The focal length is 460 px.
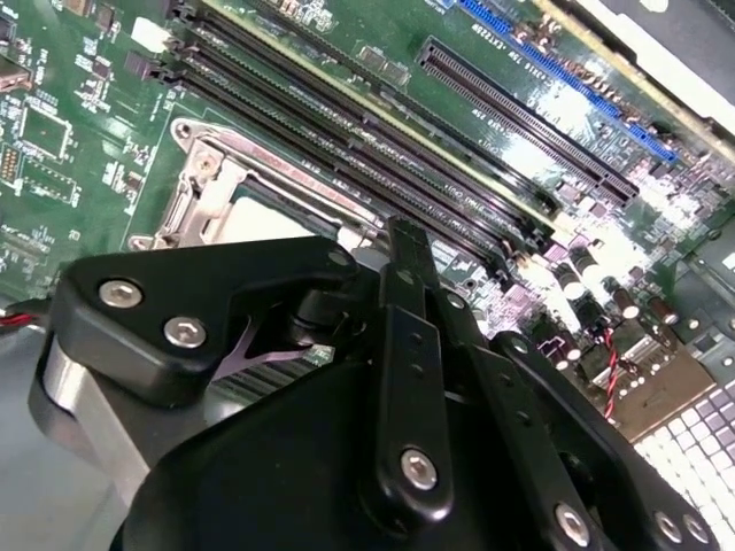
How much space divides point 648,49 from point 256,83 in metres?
0.11

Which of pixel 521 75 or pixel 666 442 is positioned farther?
pixel 666 442

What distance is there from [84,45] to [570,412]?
18.4 cm

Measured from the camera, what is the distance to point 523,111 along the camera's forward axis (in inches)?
5.72

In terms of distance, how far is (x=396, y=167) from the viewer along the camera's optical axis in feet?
0.54

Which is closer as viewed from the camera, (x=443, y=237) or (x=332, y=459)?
(x=332, y=459)

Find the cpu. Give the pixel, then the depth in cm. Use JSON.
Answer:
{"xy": [267, 209], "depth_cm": 16.9}

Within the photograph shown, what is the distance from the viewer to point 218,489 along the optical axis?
0.181 ft

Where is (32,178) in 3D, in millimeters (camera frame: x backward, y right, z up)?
(-177, -132, 37)

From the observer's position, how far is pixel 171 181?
174 mm

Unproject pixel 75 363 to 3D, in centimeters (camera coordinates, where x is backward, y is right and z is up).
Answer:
(-7.1, -4.6, -1.4)

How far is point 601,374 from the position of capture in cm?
19.3

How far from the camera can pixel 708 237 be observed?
0.569 feet

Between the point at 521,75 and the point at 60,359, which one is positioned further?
the point at 521,75

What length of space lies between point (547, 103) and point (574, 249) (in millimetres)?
59

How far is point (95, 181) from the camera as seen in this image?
176 mm

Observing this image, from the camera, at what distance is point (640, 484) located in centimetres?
8.5

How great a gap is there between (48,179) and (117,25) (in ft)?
0.23
